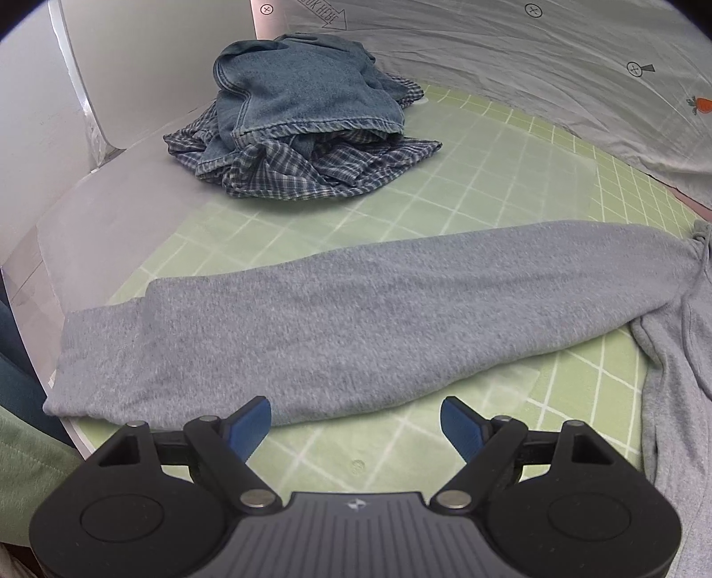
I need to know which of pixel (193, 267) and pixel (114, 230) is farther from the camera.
pixel (114, 230)

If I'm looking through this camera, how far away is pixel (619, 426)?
6.6 inches

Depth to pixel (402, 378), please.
7.2 inches

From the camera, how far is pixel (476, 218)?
10.7 inches

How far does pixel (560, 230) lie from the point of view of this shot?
10.4 inches

